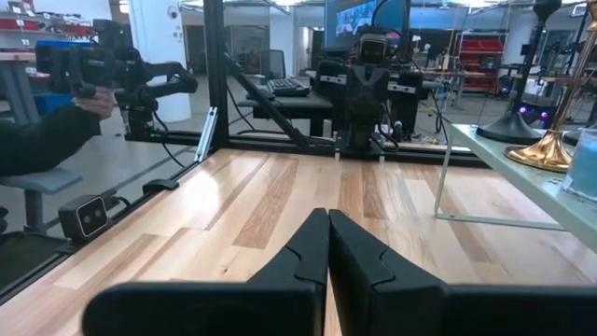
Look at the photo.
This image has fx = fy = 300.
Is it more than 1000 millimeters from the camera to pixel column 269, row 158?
Nope

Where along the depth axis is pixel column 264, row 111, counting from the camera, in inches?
32.2 inches

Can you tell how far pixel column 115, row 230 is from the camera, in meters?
0.423 meters

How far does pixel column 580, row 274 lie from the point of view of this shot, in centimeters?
35.8 centimeters

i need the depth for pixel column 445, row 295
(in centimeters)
3.5 centimeters

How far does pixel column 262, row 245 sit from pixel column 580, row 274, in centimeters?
38.6 centimeters

